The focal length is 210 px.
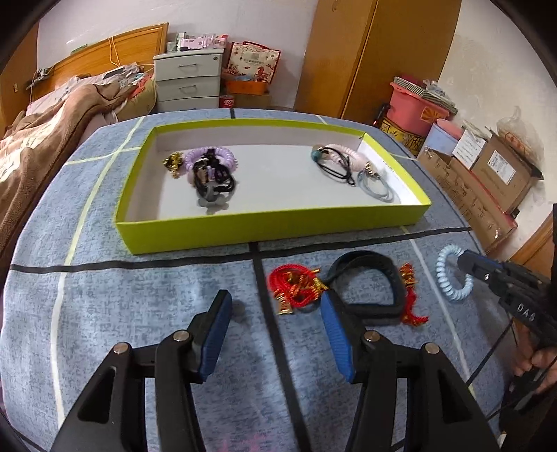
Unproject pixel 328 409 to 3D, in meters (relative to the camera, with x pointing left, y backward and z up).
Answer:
(-0.029, -0.089, -0.095)

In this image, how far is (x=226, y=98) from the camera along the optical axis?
45.91 inches

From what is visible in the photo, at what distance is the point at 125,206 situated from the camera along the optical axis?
0.121 m

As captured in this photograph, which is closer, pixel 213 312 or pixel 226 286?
pixel 213 312

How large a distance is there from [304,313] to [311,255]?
4.5 centimetres

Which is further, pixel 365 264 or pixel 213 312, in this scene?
pixel 365 264

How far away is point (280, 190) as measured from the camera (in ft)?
0.629

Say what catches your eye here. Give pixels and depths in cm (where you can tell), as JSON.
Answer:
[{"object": "black band", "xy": [369, 282]}, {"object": "light blue coil hair tie", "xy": [453, 275]}, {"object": "brown blanket", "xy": [45, 139]}, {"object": "yellow-green shallow box", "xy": [265, 229], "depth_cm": 14.2}]

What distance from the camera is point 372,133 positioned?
0.348 m

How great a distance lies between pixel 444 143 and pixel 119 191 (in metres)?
1.098

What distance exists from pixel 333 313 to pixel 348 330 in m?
0.015

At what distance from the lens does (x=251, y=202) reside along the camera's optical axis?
0.176 meters

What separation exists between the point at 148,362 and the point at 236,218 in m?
0.092

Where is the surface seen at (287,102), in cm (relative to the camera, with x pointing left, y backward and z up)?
(-10.2, -153.2, 115.4)

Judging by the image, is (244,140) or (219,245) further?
(244,140)

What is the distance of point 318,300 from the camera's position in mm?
131

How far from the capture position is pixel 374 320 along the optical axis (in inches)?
5.06

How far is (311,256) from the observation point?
0.153 m
